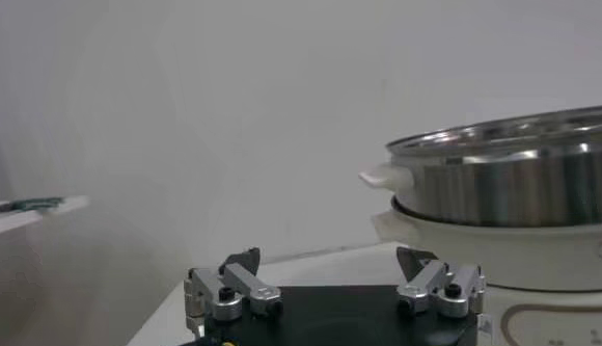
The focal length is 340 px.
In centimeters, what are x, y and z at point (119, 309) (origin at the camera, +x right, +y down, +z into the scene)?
(-39.5, 29.6, 75.0)

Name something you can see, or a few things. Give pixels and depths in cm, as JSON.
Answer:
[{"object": "steamer", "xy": [526, 208], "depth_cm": 26.2}]

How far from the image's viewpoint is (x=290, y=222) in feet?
2.337

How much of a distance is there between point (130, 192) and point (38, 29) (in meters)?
0.355

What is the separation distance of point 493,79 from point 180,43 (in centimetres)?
61.7

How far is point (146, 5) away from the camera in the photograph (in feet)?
2.153

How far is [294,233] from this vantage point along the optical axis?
28.17 inches

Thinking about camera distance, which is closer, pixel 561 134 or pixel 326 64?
pixel 561 134

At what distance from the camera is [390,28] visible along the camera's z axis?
0.648 metres

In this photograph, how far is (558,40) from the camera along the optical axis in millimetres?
640

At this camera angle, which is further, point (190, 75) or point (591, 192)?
point (190, 75)

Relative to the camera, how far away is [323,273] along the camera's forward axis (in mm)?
619

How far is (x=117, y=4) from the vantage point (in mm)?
657

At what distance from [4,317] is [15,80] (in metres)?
0.507

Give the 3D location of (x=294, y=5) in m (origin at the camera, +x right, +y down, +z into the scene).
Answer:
(-0.013, -0.318, 0.648)

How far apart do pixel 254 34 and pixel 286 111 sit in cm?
15.8

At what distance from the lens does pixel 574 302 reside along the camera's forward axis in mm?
261

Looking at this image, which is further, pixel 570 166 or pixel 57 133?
pixel 57 133
